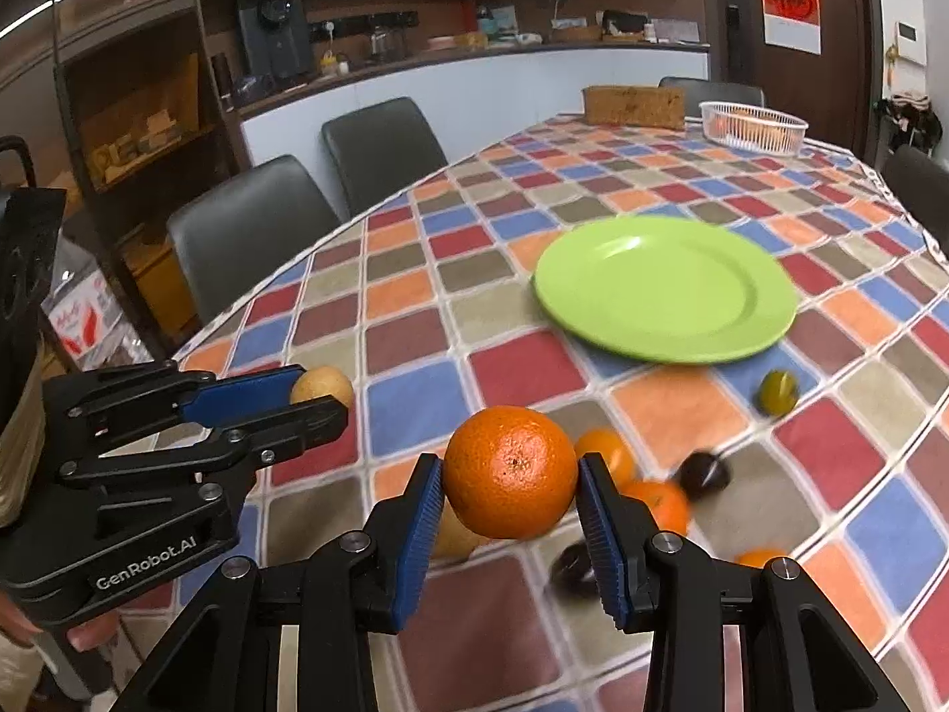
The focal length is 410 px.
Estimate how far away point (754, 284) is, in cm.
30.0
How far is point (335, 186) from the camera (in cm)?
103.3
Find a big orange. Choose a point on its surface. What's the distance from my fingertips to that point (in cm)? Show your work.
Where the fingertips would meet: at (513, 466), depth ≈ 12.9 cm
Big orange: at (509, 460), depth ≈ 10.6 cm
Forward = object depth - fingertip depth = 10.6 - 12.9 = -2.3 cm
Right of the fingertips ≈ -0.1 cm
Down from the fingertips ≈ -0.8 cm
Straight-line distance = √(forward² + right² + down²) = √((-2.3)² + (-0.1)² + (-0.8)²) = 2.4 cm
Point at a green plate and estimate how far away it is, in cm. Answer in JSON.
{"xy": [646, 288], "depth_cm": 32.6}
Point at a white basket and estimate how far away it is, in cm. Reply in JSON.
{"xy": [747, 127], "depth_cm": 66.1}
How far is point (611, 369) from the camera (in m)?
0.267
